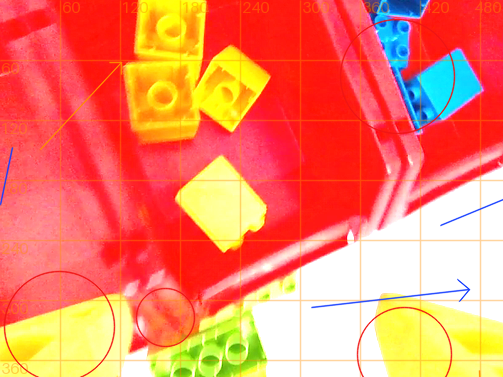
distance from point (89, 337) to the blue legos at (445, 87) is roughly 23.0 cm
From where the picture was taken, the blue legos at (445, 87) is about 20.8 cm away.
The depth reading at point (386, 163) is 14.6 cm.
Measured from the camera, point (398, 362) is 8.0 cm away.
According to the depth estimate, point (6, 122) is 18.1 cm from the camera.
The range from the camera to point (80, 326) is 7.1 cm.
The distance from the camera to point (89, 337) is 7.1 cm.
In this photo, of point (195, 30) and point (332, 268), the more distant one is point (332, 268).
